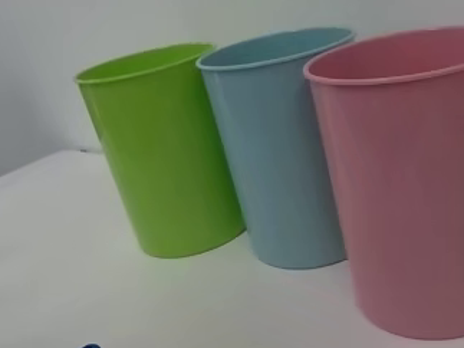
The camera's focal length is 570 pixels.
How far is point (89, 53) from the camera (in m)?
0.995
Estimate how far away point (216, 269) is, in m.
0.637
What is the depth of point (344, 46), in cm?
49.9
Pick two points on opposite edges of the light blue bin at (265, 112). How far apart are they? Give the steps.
True span ≈ 26.3 cm
Edge pixels: (275, 33), (275, 265)
Span in the image = 265 − 33 = 232 px
